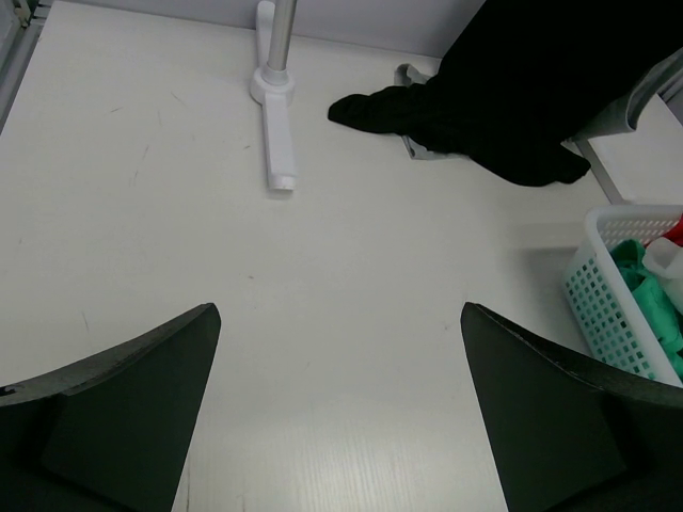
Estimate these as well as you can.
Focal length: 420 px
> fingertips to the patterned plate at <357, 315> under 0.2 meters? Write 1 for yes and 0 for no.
No patterned plate in view, so I can't say.
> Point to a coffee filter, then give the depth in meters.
I can't find the coffee filter in this picture.
